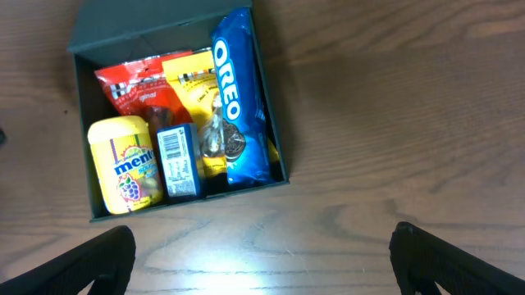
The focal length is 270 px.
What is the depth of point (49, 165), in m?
0.351
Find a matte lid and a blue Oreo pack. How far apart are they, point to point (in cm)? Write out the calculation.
Matte lid: at (113, 20), depth ≈ 28.0 cm
Blue Oreo pack: at (243, 107), depth ≈ 24.7 cm
Difference across the image ≈ 17.0 cm
Depth difference = 28.0 − 24.7 = 3.3 cm
Straight-line distance = √(difference across the image² + depth difference²) = √(17.0² + 3.3²) = 17.3 cm
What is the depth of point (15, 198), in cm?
35.0
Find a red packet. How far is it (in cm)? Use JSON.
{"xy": [137, 89], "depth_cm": 30.2}
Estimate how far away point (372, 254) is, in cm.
30.3
